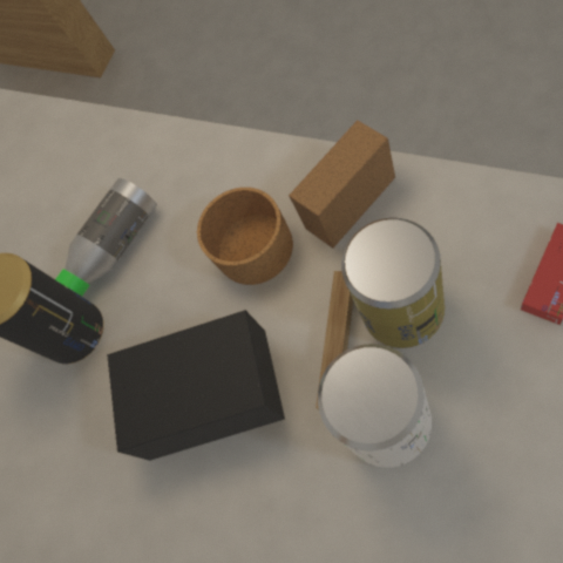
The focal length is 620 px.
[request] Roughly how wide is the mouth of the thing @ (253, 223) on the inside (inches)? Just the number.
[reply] 2.9
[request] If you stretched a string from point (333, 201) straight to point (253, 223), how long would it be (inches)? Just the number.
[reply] 4.4
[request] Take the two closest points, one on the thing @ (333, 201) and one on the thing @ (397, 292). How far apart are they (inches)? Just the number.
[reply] 2.2
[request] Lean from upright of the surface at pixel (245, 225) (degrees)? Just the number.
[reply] 89
